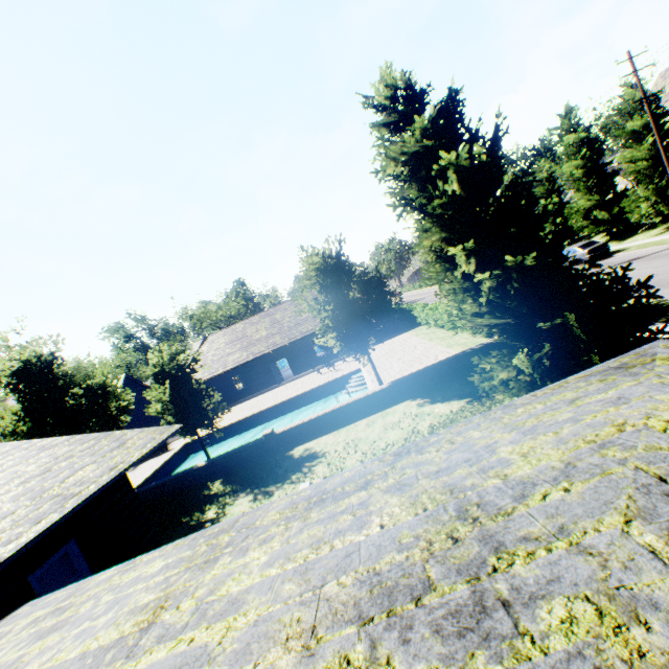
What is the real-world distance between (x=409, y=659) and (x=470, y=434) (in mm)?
2379

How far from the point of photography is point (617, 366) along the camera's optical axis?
346 cm

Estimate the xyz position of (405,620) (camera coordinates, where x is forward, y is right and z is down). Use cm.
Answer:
(137, 29, 117)

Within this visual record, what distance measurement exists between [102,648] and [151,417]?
46.1 meters

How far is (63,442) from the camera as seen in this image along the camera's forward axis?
9023 millimetres

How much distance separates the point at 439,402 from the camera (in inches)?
490

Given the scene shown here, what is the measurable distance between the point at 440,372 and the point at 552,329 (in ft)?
21.4

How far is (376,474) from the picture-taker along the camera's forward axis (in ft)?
10.9

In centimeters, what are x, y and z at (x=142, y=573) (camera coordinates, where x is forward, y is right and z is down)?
(336, -193, 240)

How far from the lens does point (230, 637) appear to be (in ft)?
5.74

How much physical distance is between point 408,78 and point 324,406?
20310mm

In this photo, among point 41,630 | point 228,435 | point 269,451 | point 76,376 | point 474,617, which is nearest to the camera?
point 474,617

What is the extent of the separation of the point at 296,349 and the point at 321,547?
32646mm

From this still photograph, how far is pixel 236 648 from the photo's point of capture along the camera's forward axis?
164 cm

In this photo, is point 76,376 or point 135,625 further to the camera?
point 76,376

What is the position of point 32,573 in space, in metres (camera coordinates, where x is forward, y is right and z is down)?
(6.06, -5.46, 4.33)

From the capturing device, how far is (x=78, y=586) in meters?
3.84

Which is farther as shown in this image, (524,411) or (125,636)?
(524,411)

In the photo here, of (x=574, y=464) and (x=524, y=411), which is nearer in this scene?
(x=574, y=464)

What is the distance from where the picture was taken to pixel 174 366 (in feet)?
52.3

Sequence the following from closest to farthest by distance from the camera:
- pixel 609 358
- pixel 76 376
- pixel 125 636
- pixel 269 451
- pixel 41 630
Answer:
pixel 125 636, pixel 41 630, pixel 609 358, pixel 269 451, pixel 76 376

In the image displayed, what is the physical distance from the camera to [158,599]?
2.58m

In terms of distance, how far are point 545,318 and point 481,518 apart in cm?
928
